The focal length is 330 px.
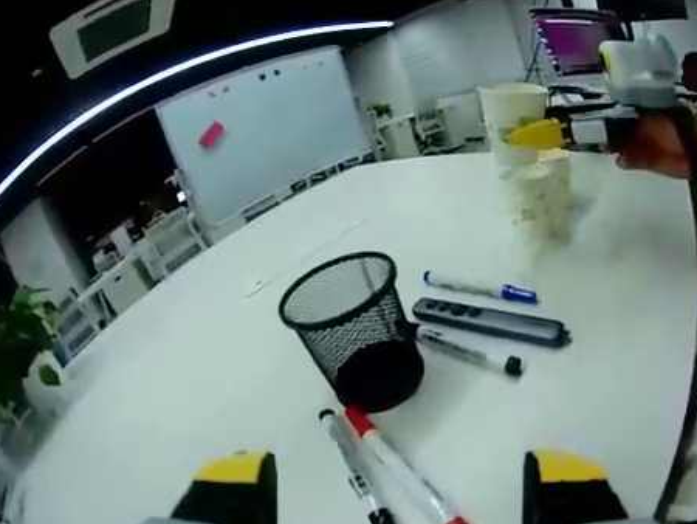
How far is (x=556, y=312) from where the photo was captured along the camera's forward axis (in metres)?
0.246

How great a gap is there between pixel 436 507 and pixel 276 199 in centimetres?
136.5

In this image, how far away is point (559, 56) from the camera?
59.2 cm

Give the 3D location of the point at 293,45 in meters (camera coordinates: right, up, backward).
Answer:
(-1.022, 3.500, -4.422)

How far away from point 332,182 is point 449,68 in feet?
14.337

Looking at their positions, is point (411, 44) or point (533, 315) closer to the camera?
point (533, 315)

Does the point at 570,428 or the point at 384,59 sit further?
the point at 384,59

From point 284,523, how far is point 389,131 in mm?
4400

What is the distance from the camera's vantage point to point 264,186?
1.351 meters

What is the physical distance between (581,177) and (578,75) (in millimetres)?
374

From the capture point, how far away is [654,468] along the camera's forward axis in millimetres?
94

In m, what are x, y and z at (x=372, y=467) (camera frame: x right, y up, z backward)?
(0.012, -0.140, -0.193)

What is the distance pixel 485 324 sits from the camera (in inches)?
10.11

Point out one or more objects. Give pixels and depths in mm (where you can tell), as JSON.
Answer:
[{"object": "white table", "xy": [202, 371], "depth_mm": 399}, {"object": "black marker", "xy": [361, 487], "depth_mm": 171}, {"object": "mesh pen holder", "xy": [349, 312]}, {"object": "red marker", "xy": [408, 476], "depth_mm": 165}, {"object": "paper cup", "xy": [511, 117], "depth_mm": 262}]

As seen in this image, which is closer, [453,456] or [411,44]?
[453,456]

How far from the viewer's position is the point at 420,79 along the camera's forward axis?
4741 mm

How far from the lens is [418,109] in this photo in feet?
16.445

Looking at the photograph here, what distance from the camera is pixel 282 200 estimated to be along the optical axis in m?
1.403
